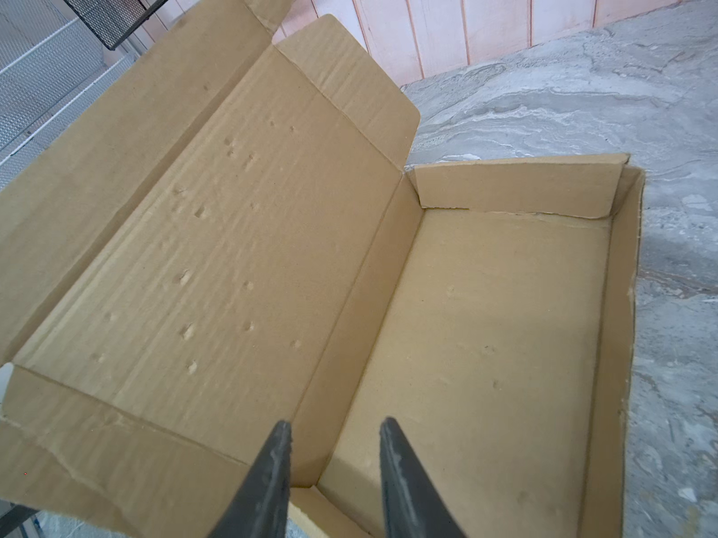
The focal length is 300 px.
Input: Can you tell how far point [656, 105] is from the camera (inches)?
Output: The depth at point [656, 105] is 11.6 inches.
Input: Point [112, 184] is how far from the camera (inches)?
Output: The camera sees point [112, 184] at a depth of 6.5 inches.
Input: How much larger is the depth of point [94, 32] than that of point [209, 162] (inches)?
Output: The depth offset of point [94, 32] relative to point [209, 162] is 9.6 inches.
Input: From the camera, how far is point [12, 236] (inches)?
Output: Relative to the camera, point [12, 236] sits at a depth of 5.5 inches.
